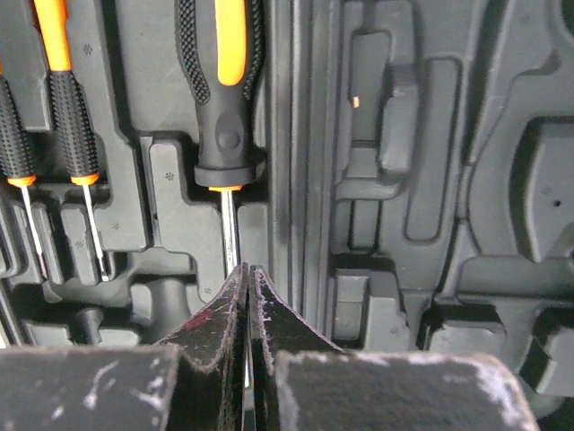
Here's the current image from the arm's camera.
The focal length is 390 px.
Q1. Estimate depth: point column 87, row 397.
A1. Approximately 3.0cm.

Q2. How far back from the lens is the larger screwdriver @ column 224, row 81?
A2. Approximately 13.8cm.

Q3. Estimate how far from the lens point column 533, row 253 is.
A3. Approximately 17.8cm.

